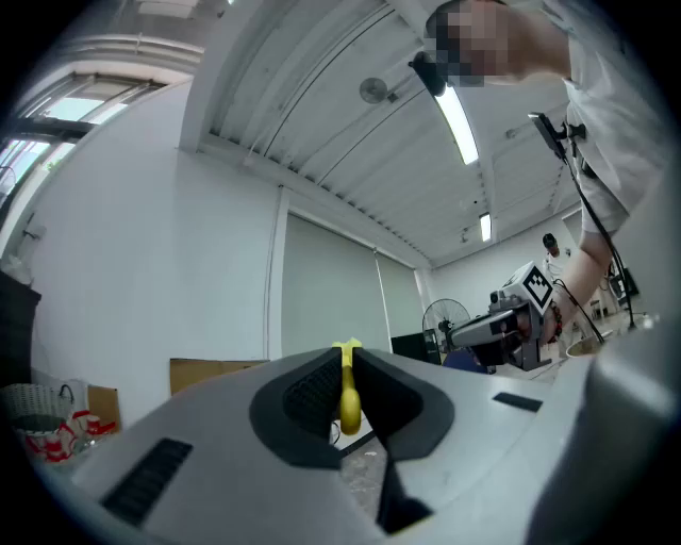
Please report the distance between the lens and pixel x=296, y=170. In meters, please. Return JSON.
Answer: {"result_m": 1.763}
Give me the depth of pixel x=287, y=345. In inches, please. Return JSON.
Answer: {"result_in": 52.8}
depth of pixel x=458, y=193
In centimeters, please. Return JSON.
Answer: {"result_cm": 224.6}
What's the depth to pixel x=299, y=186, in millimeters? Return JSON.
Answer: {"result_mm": 1775}
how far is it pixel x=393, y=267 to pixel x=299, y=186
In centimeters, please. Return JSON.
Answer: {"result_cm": 250.4}
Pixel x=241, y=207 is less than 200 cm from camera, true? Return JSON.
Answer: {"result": true}
